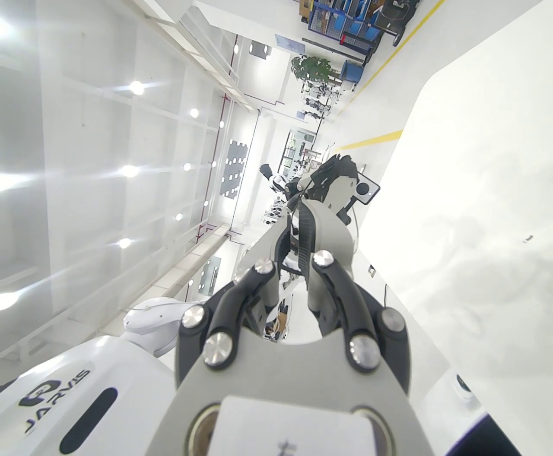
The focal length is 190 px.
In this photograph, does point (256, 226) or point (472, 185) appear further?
point (256, 226)

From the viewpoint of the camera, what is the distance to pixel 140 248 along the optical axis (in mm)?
5166

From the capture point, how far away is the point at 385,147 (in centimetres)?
239.7

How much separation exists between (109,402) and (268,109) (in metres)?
8.546

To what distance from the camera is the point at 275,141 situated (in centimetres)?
767.6

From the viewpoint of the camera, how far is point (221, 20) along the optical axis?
4.754 meters

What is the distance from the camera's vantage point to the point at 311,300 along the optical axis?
9.2 cm

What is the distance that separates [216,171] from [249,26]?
4.525 m

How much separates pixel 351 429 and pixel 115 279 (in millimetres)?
6502

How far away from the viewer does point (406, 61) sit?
2.607 metres

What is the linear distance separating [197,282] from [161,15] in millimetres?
6989

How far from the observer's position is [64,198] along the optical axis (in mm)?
3420

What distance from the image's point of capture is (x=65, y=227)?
138.24 inches

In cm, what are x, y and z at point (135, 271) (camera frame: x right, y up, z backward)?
(-420.1, -155.5, -513.0)

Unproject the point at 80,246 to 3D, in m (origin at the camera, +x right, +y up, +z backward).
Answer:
(-4.216, -0.659, -3.815)

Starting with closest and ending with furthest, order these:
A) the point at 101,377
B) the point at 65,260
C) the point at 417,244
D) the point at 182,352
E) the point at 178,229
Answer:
1. the point at 182,352
2. the point at 101,377
3. the point at 417,244
4. the point at 65,260
5. the point at 178,229

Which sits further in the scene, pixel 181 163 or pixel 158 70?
pixel 181 163

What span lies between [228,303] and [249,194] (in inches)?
310.51

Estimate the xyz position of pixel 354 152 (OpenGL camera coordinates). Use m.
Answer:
(1.139, 1.120, -3.555)

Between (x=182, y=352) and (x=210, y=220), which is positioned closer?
(x=182, y=352)

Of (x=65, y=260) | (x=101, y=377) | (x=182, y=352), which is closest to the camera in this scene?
(x=182, y=352)

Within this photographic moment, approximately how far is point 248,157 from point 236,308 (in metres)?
8.200

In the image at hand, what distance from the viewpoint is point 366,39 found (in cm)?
411.3
